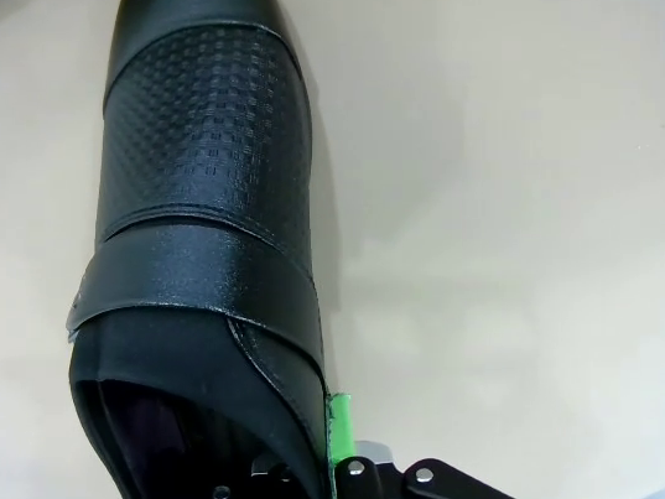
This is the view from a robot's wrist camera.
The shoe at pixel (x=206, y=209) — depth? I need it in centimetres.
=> 10.1 centimetres
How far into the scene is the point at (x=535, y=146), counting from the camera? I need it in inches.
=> 6.7 inches
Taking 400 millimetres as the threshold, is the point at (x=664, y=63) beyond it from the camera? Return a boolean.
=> false
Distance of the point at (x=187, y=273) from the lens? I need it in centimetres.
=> 9.2 centimetres
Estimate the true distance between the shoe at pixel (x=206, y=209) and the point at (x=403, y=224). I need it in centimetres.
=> 10.7 centimetres
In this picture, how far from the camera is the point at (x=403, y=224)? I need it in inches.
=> 7.5 inches
